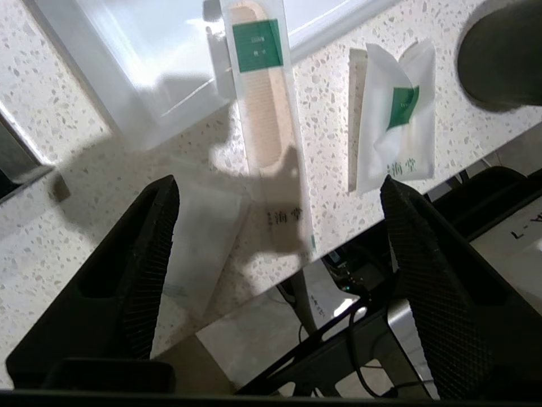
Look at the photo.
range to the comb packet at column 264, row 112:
9.5 in.
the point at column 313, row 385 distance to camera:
15.1 in.
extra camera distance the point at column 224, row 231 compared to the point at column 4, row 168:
2.5 in.
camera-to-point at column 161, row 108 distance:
9.2 in.
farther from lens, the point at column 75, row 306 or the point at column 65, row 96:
The point at column 65, row 96.
